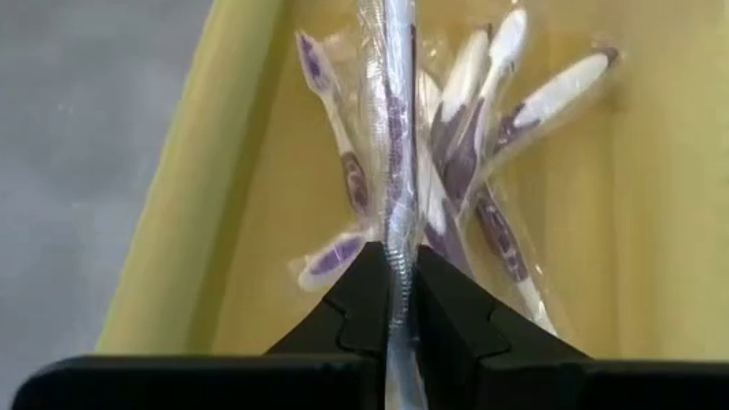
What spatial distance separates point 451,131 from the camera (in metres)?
0.18

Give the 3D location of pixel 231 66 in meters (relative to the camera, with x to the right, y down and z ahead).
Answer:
(-0.055, -0.057, 0.180)

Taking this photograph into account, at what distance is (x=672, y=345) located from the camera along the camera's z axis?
0.16 metres

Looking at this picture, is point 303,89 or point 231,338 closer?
point 231,338

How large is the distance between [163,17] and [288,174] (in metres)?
1.35

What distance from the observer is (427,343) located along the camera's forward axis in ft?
0.27

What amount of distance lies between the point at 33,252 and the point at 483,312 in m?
1.30

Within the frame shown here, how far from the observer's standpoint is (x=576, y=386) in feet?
0.12

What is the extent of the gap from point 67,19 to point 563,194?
159.7 centimetres

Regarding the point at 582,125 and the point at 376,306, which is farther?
the point at 582,125

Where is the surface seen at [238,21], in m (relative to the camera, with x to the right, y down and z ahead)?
(-0.052, -0.076, 0.180)

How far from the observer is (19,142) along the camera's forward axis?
46.30 inches

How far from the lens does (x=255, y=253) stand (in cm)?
19.1

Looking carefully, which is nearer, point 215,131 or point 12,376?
point 215,131

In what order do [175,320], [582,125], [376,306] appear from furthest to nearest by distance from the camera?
[582,125] > [175,320] > [376,306]

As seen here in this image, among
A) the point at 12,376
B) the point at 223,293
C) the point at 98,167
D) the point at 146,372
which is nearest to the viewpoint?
the point at 146,372

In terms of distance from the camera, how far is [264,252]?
0.627 ft

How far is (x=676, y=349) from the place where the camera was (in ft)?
0.53

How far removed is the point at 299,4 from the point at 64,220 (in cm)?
113.8

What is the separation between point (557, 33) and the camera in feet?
0.73

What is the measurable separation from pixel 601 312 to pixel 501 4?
5.81 inches

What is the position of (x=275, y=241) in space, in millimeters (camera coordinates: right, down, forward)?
(-39, 16, 193)

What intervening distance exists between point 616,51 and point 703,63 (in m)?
0.05
